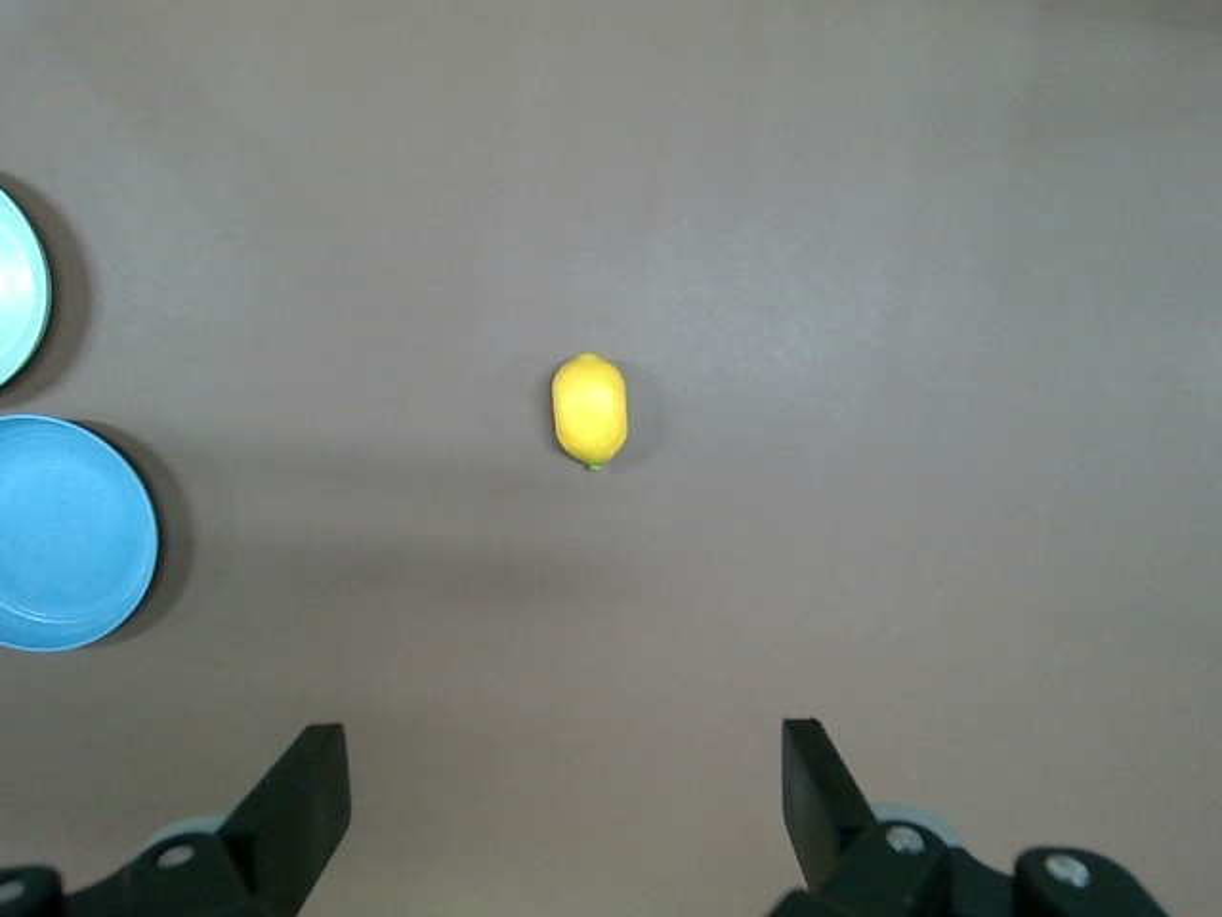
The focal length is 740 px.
What's the actual width across the lemon in millimeters? No need to be exact. 56 mm
The lemon — how long is it in millimeters? No need to be exact. 89 mm or so.
How much distance lies between the lemon @ x=587, y=386 and the blue plate @ x=79, y=520, point to point in millimeters? No need to be exact. I'd say 444 mm.
